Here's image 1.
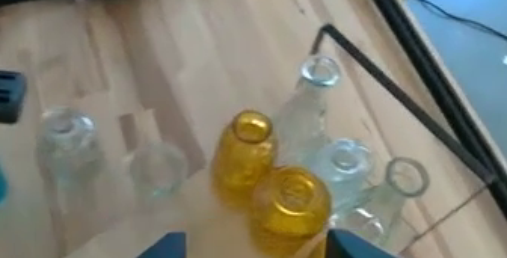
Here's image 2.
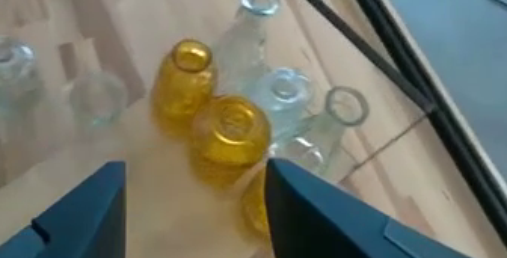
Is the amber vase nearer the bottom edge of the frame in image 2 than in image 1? no
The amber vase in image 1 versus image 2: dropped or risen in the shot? dropped
